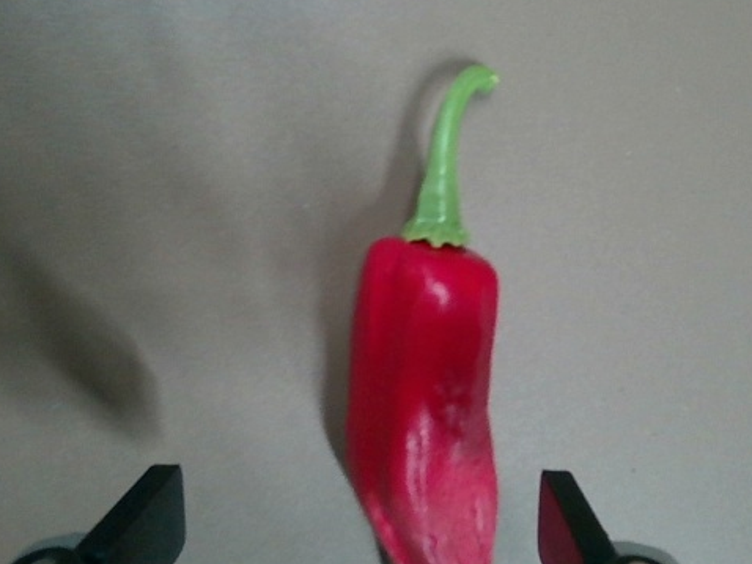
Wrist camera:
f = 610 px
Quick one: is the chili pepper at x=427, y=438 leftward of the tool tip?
no
